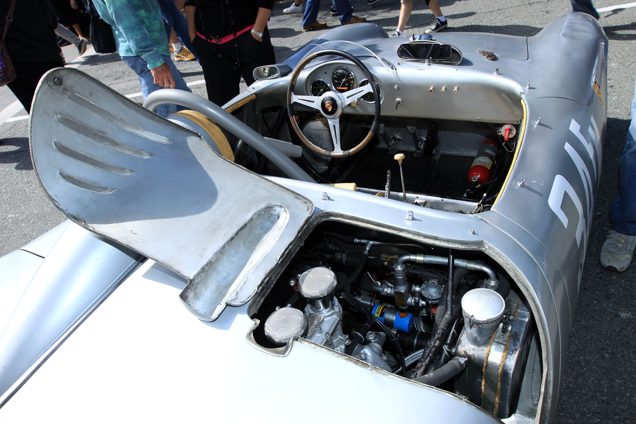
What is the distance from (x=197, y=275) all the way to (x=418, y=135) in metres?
2.21

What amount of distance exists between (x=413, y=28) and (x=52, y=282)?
5.47m

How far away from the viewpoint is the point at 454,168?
306 centimetres

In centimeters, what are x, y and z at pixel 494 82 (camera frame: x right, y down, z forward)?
(91, -66, 222)

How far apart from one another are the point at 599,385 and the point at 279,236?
166cm

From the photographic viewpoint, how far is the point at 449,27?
564 centimetres

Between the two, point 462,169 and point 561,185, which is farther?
point 462,169

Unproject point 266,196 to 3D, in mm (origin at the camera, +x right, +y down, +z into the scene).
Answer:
(-192, -57, 1599)

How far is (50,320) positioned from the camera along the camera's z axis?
5.35 feet

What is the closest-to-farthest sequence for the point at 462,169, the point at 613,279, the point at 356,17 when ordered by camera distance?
1. the point at 613,279
2. the point at 462,169
3. the point at 356,17

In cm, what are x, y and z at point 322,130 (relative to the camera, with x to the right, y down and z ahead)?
(3, -56, 295)

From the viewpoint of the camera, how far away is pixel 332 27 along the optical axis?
6.65 metres

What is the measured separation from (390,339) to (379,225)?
41 centimetres

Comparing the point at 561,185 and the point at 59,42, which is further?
the point at 59,42

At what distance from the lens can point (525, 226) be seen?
1432 mm

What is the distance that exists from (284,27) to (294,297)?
21.3 ft

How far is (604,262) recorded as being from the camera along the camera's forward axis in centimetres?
243

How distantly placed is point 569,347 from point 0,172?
536cm

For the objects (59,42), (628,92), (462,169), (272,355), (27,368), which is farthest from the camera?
(59,42)

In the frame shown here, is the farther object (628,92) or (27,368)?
(628,92)

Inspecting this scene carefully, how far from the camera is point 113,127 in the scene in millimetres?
1594

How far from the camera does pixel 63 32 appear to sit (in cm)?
628

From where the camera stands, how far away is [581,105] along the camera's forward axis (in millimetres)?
2049
